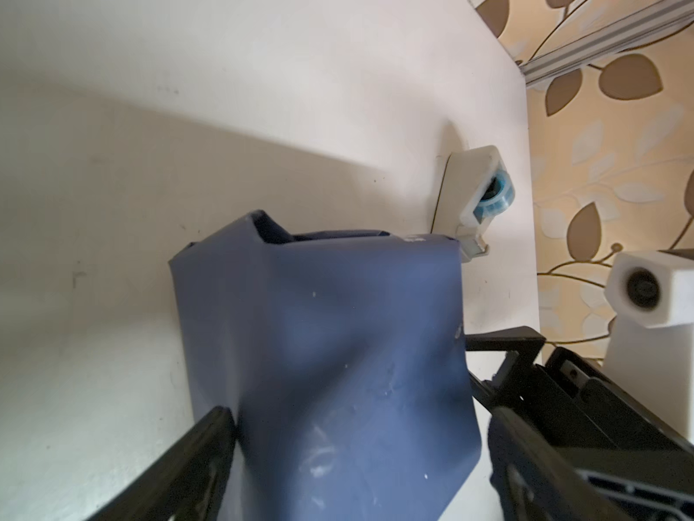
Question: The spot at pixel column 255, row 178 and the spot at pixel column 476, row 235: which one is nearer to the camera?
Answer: the spot at pixel column 255, row 178

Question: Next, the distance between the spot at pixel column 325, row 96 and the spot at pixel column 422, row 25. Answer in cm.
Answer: 18.4 centimetres

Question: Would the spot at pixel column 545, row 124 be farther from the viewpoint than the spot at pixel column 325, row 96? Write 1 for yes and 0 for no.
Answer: 1

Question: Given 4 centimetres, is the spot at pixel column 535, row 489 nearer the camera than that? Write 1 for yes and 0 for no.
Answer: 0

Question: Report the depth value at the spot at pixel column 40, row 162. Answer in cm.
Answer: 11.3 centimetres

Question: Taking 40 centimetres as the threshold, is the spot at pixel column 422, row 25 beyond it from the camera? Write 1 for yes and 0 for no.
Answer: 0

